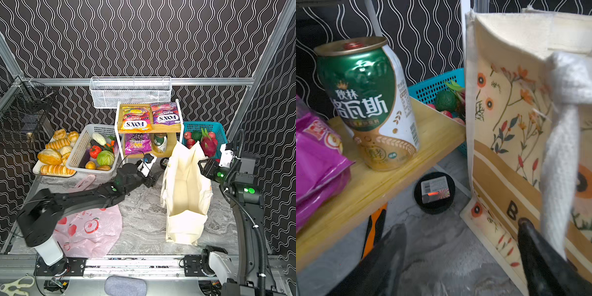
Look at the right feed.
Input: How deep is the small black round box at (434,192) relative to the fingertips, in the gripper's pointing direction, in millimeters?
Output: Roughly 188 millimeters.
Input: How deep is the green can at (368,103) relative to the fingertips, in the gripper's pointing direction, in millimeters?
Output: Roughly 72 millimeters.
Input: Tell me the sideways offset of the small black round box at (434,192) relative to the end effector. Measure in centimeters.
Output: Should be 5.4 centimeters left.
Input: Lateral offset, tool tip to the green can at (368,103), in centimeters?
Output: Close to 7.5 centimeters left.
